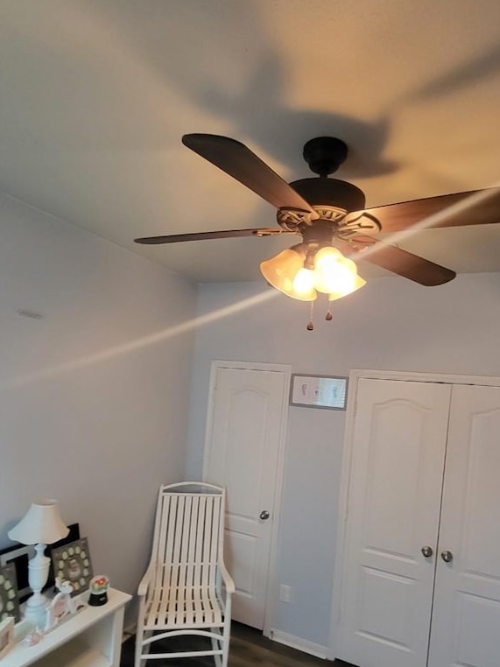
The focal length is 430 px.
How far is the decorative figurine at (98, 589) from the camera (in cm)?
220.1
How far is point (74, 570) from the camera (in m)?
2.30
